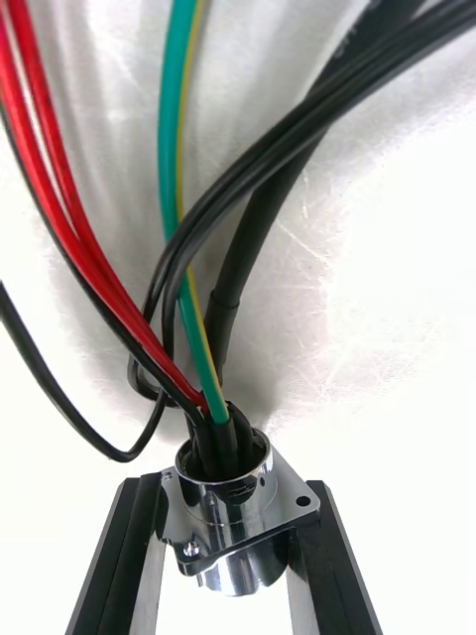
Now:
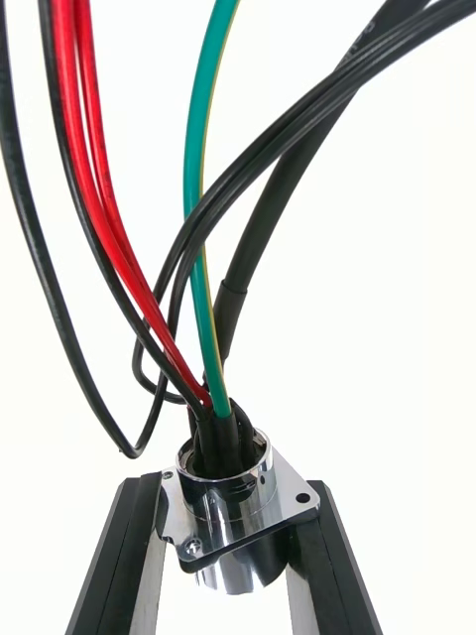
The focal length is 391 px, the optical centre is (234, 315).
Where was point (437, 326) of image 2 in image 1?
out of view
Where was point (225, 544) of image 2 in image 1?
moved
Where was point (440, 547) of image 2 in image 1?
out of view
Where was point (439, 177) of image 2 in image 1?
out of view
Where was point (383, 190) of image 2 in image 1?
out of view
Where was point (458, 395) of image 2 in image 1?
out of view
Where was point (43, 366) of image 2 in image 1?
out of view
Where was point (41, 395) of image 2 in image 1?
out of view
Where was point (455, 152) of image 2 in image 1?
out of view
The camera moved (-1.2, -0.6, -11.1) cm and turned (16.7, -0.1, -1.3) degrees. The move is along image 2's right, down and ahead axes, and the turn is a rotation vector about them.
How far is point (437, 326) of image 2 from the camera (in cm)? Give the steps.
Same point in image 1: out of view, so can't triangulate
Depth ≈ 17.2 cm
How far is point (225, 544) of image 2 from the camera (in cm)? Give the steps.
Same point in image 1: it moved, so can't triangulate
Depth ≈ 9.2 cm
